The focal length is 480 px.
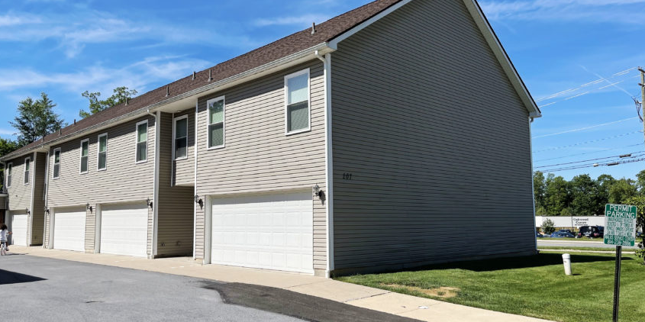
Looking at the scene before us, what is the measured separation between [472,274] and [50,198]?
23466 mm

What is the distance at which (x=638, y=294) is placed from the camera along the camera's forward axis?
999cm

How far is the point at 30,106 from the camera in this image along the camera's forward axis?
2111 inches

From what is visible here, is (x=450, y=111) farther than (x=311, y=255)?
Yes

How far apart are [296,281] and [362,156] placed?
3909 millimetres

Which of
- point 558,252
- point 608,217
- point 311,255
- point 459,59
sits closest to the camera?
point 608,217

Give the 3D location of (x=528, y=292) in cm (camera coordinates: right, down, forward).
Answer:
(441, 282, 1030)

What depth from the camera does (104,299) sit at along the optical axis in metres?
9.09

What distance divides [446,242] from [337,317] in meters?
8.83

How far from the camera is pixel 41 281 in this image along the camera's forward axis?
11718 millimetres

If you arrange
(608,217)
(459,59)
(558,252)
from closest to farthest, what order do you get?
(608,217), (459,59), (558,252)

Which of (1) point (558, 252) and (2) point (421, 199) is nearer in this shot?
(2) point (421, 199)

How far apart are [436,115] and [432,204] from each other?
9.89 ft

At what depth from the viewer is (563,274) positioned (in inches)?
522

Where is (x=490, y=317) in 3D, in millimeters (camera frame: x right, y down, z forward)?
(2729, 2549, 7825)

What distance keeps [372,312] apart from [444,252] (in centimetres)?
798

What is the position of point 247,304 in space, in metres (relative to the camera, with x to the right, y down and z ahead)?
(-1.34, 2.57, 8.62)

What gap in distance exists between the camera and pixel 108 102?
46094 mm

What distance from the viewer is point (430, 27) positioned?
1648 centimetres

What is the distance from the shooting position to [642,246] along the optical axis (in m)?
15.1

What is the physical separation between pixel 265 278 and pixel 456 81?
10053 millimetres

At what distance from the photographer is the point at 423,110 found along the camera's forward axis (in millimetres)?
15573

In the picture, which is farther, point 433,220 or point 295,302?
point 433,220
